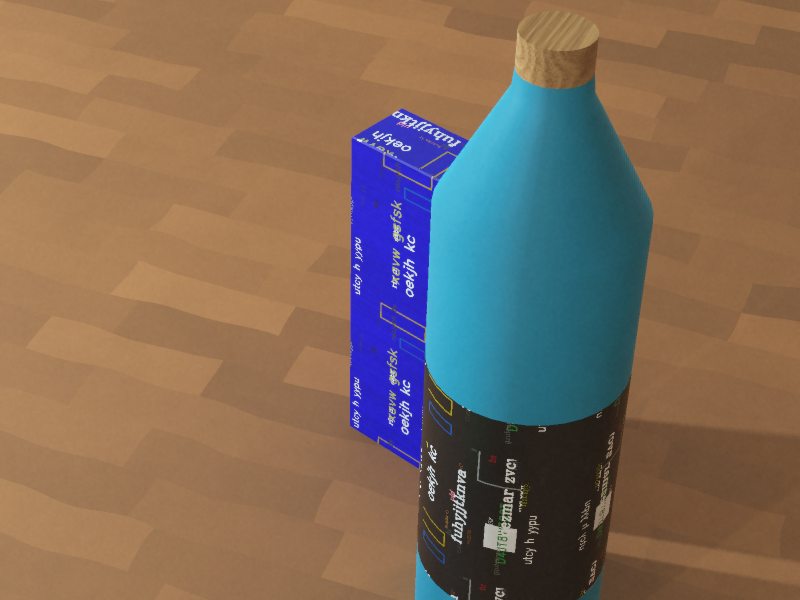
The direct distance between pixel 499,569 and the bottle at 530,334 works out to 5.3 inches.
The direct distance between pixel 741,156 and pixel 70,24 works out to 19.8 inches.
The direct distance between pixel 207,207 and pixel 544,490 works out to 16.9 inches.
